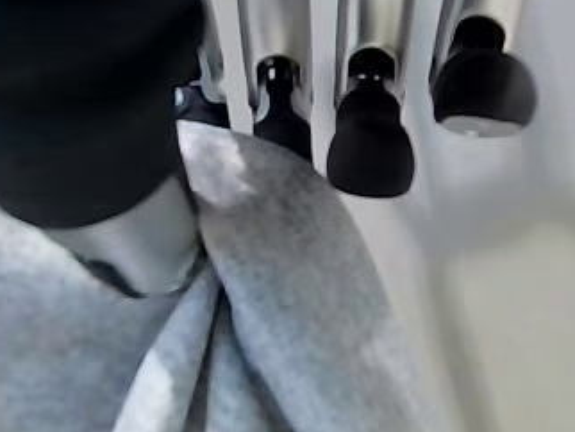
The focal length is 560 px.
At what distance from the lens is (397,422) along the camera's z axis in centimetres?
9.4

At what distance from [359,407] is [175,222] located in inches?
1.66

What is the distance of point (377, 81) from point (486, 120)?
0.134 feet

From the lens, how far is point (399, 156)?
0.133 m

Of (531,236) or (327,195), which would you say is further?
(531,236)

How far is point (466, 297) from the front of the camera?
355 millimetres

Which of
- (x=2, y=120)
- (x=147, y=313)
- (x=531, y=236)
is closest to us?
(x=2, y=120)

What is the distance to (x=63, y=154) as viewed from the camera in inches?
2.61

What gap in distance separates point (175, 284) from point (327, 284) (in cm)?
2.6

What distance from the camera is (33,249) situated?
0.127 metres

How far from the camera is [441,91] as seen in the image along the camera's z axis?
0.110 m

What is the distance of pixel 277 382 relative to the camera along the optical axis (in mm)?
95

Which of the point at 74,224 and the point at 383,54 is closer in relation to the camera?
the point at 74,224

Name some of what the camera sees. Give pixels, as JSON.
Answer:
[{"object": "cloth", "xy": [261, 272]}]

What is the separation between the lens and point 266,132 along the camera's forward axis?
0.140m

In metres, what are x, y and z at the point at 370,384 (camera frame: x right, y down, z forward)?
(0.014, 0.028, 0.094)

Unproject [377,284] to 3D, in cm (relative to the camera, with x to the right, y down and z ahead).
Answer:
(1.7, 1.3, 10.4)
